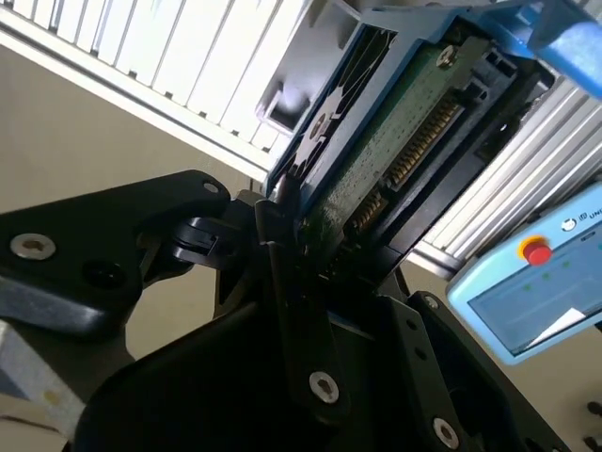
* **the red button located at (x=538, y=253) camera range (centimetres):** 44.9
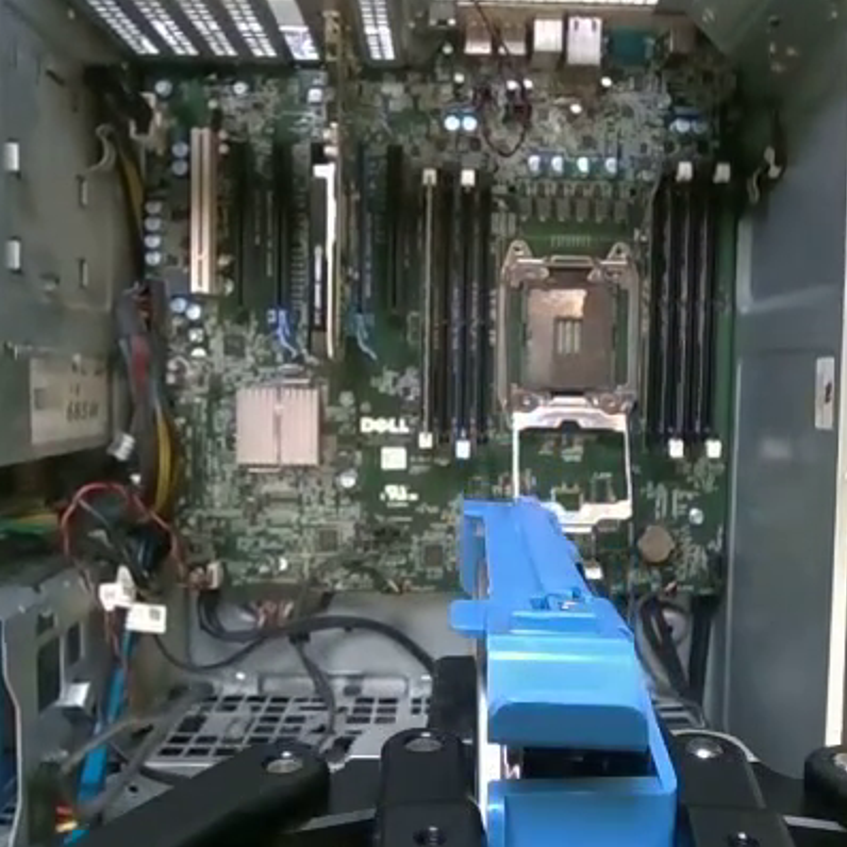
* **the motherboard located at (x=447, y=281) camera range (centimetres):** 46.2
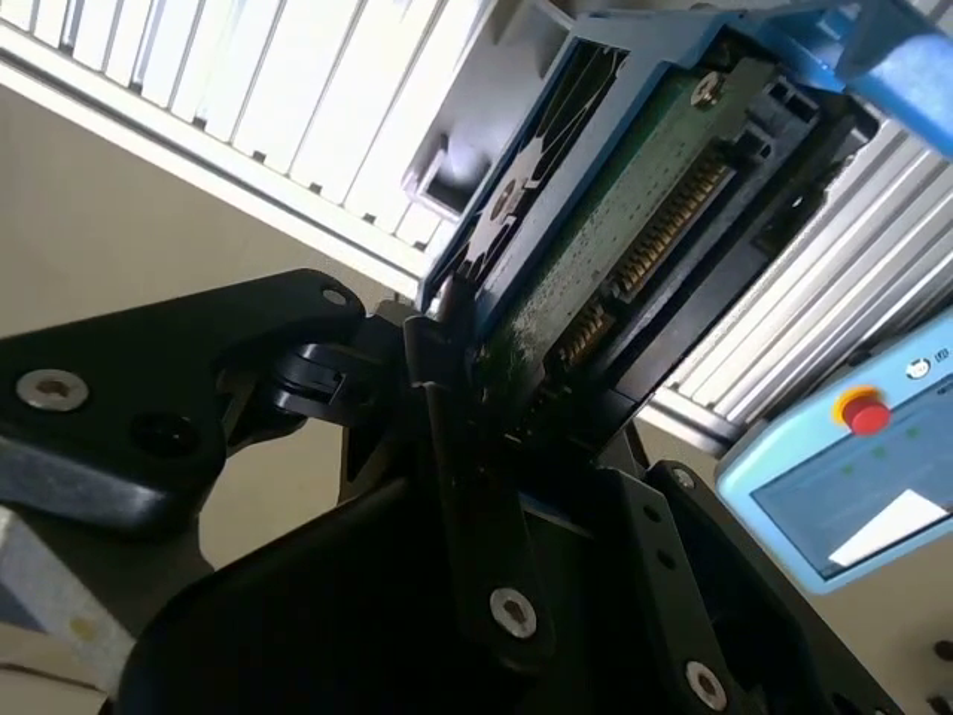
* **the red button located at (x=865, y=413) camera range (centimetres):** 43.1
